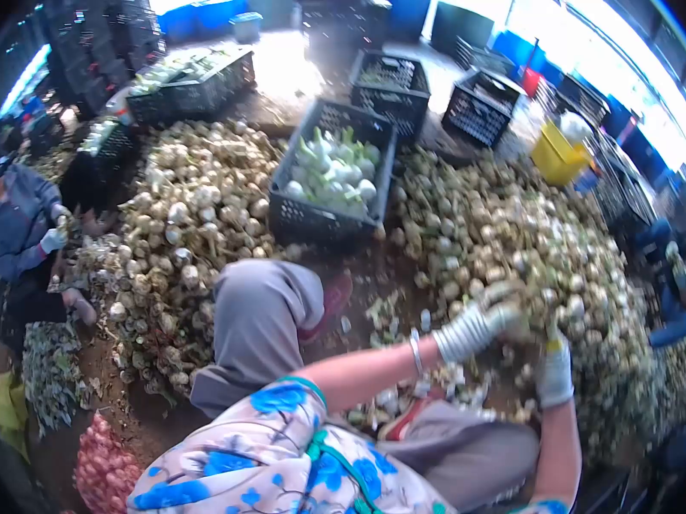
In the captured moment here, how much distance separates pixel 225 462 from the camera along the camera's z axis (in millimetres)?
133

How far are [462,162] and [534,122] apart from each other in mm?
1242

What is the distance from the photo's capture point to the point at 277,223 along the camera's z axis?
0.770 meters

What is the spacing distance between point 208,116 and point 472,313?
130.7 cm

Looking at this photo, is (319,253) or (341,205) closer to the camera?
(341,205)

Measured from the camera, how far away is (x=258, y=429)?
190 mm

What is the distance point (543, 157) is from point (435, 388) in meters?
1.345

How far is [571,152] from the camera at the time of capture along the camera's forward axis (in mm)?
774

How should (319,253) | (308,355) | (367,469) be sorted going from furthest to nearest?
1. (319,253)
2. (308,355)
3. (367,469)

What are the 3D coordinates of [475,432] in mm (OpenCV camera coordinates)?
(213, 282, 313)

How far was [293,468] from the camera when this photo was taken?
154mm

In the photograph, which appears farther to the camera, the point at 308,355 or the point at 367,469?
the point at 308,355

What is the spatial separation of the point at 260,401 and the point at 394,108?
122.1cm

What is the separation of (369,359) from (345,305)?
477mm

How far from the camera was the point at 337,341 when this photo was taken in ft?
2.461

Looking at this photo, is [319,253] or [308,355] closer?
[308,355]

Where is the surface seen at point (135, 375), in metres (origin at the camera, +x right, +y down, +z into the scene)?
(-0.714, 0.404, 0.625)

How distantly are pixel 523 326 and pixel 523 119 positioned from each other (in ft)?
6.307

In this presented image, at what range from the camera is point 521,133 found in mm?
1242

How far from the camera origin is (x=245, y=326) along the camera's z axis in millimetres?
312

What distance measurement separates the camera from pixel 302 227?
77.3 cm

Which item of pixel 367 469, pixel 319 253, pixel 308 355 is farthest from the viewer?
pixel 319 253

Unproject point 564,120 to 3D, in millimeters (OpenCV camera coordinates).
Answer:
(1116, -697, 835)
